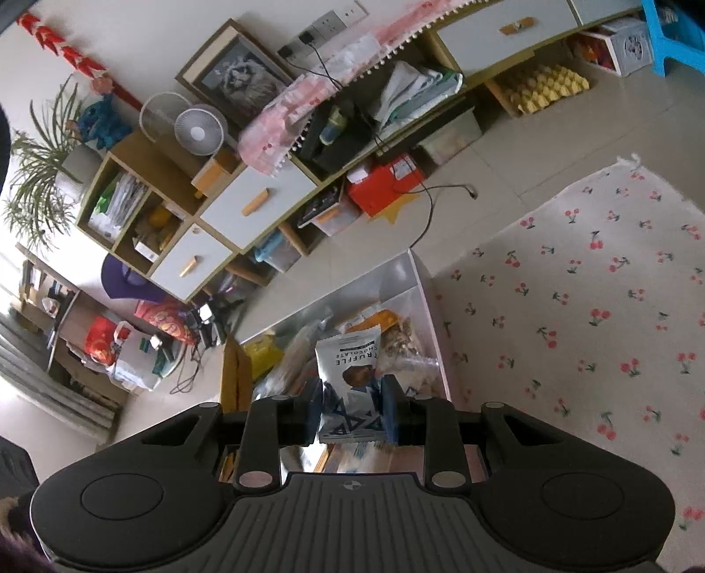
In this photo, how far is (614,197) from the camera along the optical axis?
0.20 m

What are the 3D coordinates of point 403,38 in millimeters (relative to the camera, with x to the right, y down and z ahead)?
(129, -688, 638)

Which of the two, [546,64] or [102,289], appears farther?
[102,289]

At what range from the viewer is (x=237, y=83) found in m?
0.89

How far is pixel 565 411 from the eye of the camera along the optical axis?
6.74 inches

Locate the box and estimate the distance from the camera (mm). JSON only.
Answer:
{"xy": [396, 283], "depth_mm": 304}

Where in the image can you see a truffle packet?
(348, 353)

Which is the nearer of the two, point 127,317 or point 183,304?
point 183,304

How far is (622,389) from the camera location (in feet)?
0.49

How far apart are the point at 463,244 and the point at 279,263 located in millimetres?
717

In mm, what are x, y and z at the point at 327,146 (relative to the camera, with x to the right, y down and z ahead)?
(-74, -449, 856)

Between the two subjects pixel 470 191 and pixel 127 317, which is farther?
pixel 127 317

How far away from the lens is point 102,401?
1.89 m

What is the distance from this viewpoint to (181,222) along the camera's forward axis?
1.12 meters

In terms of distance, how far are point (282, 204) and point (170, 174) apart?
0.43 m

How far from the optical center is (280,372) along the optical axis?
0.27 meters

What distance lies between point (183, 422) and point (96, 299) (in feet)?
6.96

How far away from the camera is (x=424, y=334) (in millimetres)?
245

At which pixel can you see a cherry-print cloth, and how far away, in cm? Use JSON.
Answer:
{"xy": [595, 308], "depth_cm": 18.8}

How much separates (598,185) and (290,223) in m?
1.02
